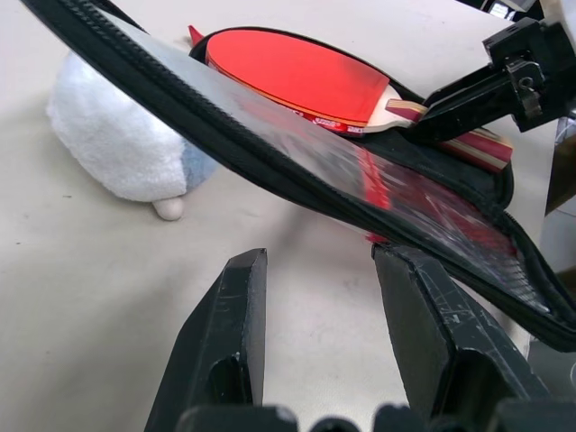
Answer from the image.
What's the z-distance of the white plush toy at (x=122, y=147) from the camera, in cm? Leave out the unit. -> 15.2
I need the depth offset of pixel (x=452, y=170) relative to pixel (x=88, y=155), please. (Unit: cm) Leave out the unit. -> 9.9
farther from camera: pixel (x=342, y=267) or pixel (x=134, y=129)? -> pixel (x=342, y=267)
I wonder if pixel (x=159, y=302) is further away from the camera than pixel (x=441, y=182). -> No
